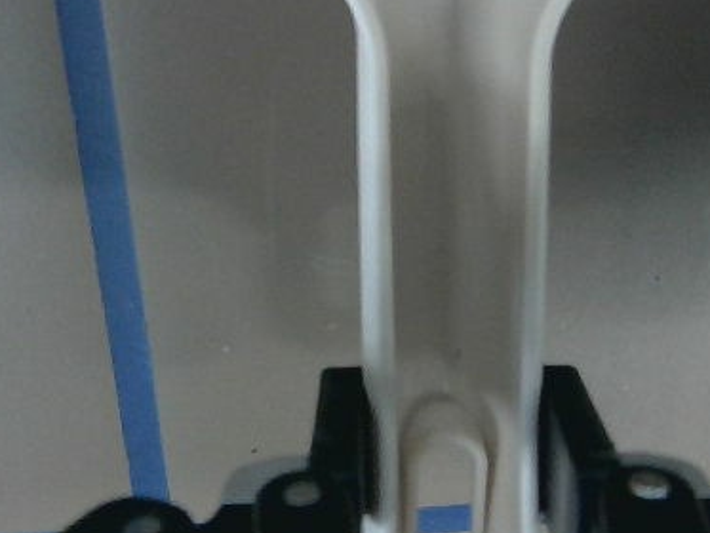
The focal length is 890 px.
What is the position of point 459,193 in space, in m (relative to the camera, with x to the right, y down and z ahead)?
(0.019, -0.013, 0.162)

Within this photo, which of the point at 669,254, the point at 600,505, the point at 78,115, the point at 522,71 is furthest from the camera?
the point at 669,254

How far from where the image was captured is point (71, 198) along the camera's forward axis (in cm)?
21.4

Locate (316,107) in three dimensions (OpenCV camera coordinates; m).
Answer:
(-0.009, -0.037, 0.206)

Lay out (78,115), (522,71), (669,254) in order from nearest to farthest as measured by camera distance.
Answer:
(522,71) → (78,115) → (669,254)

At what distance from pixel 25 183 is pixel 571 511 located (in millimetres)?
147

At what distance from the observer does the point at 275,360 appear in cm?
23.5

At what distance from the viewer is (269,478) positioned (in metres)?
0.114

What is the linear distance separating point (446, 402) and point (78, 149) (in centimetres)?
10.5

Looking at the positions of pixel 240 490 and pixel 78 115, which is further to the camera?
pixel 78 115

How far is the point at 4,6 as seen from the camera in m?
0.193

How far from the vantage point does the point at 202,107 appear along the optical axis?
0.205 metres

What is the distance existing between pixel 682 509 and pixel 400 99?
3.18 inches

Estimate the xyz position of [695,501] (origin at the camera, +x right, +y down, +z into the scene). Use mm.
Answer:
(41, 28, 108)

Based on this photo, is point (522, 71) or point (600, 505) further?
point (522, 71)

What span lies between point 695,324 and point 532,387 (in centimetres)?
10.3

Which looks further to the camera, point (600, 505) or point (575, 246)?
point (575, 246)

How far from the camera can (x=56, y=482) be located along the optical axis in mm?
249

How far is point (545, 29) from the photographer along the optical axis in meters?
0.142

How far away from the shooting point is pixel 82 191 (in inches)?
8.37

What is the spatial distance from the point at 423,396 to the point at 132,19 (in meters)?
0.105

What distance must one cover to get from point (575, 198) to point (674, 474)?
0.381 feet

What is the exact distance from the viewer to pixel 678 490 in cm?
11.0
